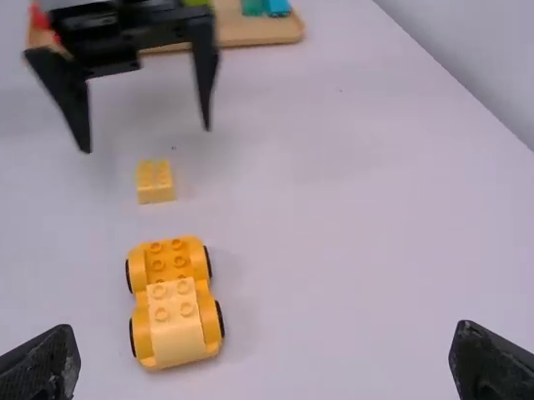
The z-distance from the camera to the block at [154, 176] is 13.6 inches.
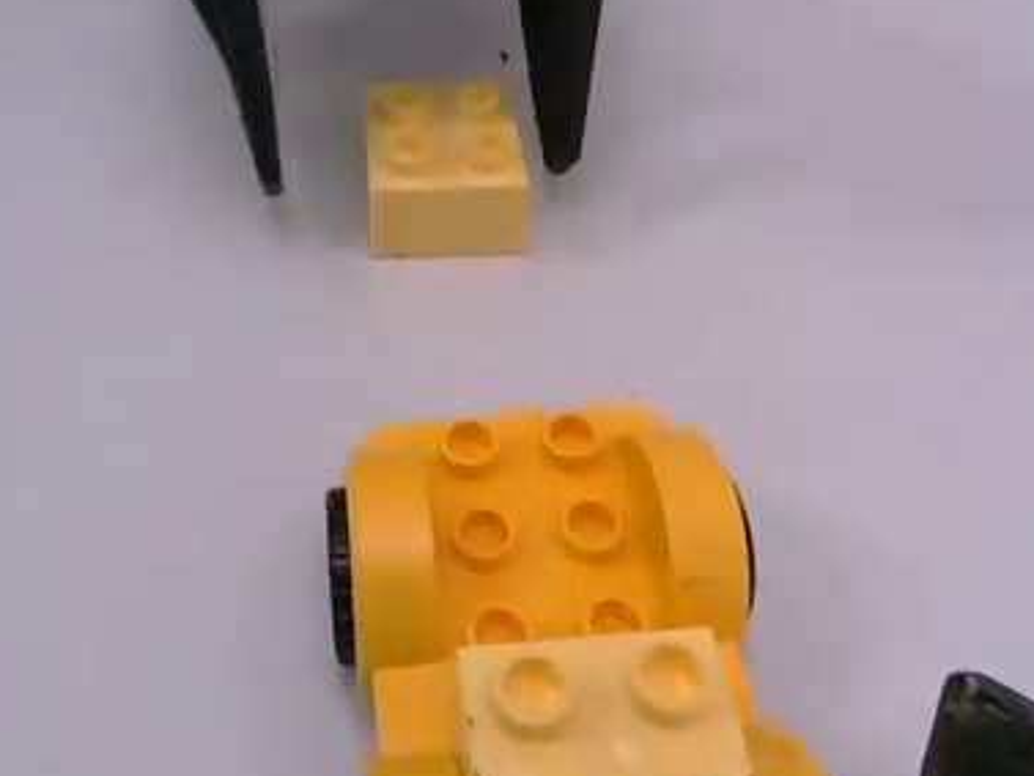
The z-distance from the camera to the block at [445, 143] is 8.6 inches.
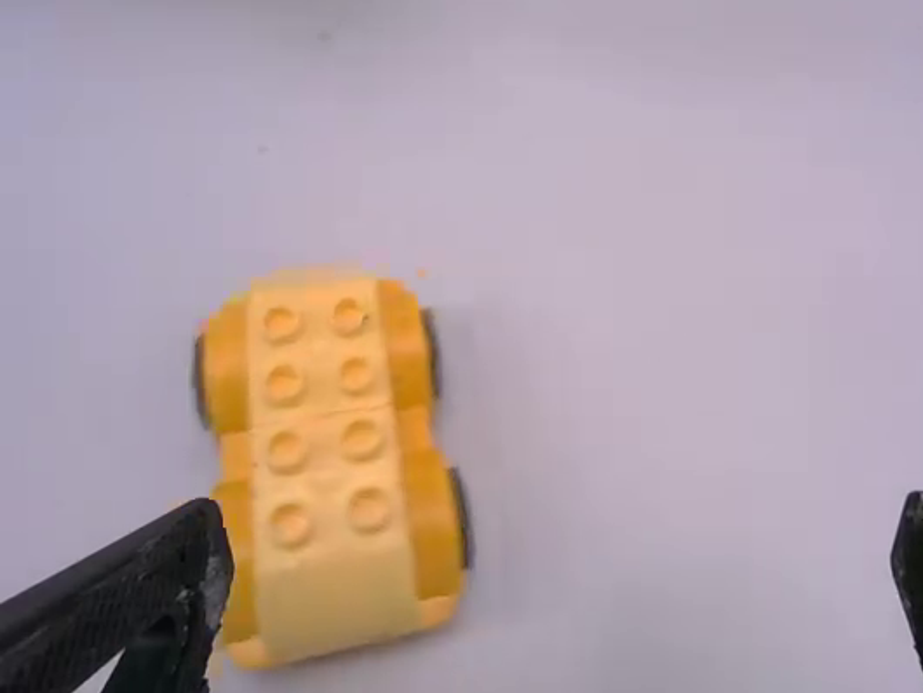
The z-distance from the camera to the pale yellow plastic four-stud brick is 5.8 inches.
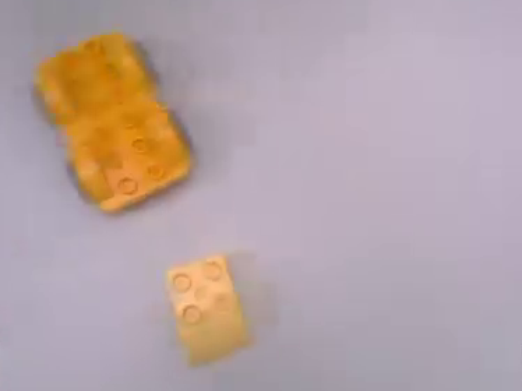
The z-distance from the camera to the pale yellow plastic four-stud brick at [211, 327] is 10.7 inches.
